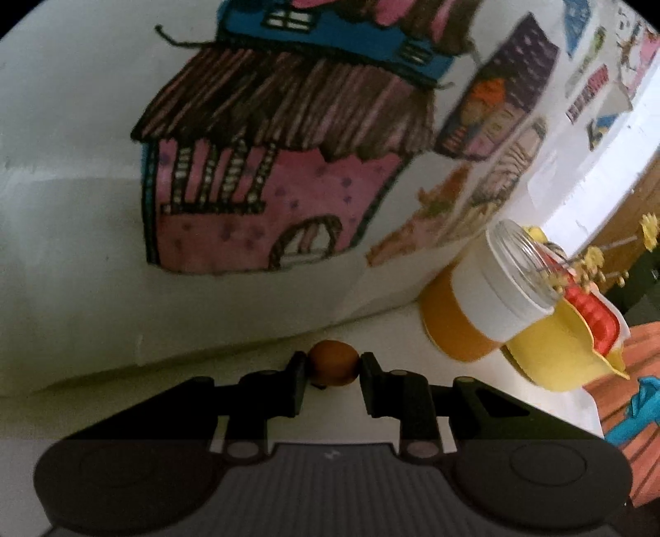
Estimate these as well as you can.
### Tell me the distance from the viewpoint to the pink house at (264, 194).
0.076 meters, roughly.

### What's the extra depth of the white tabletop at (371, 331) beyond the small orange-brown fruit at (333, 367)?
0.071 meters farther.

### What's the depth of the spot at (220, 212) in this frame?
Around 0.075 meters.

